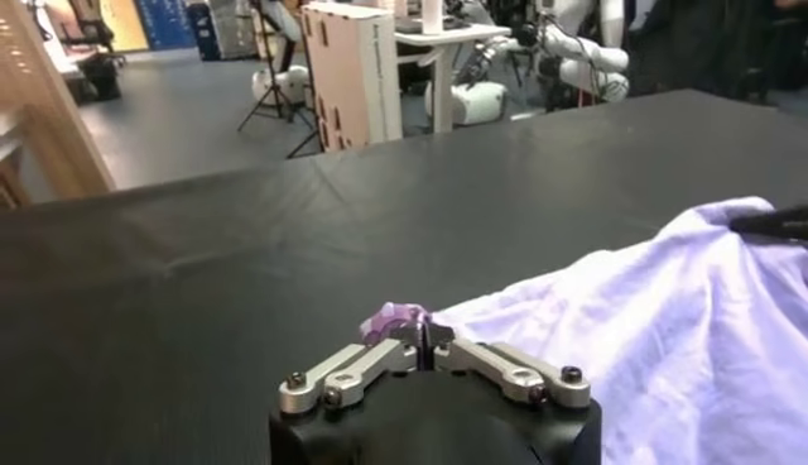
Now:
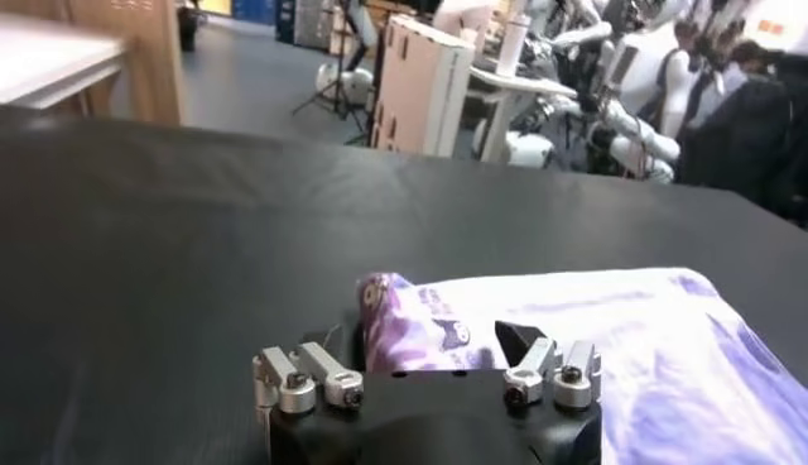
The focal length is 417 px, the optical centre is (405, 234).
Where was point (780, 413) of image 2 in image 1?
out of view
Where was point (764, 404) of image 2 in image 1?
out of view
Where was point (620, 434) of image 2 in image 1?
out of view
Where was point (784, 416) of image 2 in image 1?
out of view
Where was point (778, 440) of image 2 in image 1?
out of view
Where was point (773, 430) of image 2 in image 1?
out of view
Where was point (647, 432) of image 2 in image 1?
out of view
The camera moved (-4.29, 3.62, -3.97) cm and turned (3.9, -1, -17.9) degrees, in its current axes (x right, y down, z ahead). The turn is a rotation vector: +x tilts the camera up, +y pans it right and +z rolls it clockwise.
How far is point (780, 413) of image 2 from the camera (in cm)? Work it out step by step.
Match in image 1: out of view, so can't triangulate
Estimated depth ≈ 26.0 cm
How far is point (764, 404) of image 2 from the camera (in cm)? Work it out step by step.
Match in image 1: out of view, so can't triangulate
Estimated depth ≈ 26.1 cm
